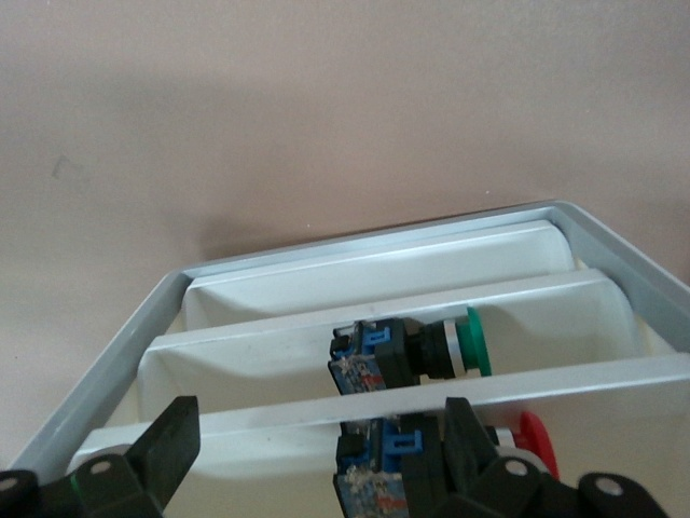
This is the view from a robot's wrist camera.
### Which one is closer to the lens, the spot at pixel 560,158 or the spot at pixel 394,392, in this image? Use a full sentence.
For the spot at pixel 560,158 versus the spot at pixel 394,392, closer to the camera is the spot at pixel 394,392.

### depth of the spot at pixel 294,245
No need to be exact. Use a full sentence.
The z-distance from the camera to the spot at pixel 294,245 is 12 in.

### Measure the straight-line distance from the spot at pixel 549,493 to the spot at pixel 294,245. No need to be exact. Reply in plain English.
Straight-line distance, the spot at pixel 549,493 to the spot at pixel 294,245: 9 in.

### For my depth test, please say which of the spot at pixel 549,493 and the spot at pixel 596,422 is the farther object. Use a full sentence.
From the camera's viewpoint, the farther of the spot at pixel 549,493 and the spot at pixel 596,422 is the spot at pixel 596,422.

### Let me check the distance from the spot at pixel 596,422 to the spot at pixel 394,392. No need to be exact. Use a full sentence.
The distance separating the spot at pixel 596,422 and the spot at pixel 394,392 is roughly 3 in.

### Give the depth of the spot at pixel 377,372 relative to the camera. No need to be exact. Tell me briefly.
The depth of the spot at pixel 377,372 is 8 in.

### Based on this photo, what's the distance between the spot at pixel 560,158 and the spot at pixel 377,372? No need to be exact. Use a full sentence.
The actual distance between the spot at pixel 560,158 and the spot at pixel 377,372 is close to 7 in.

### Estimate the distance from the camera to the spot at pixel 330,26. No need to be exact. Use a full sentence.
Measured from the camera, the spot at pixel 330,26 is 9 in away.

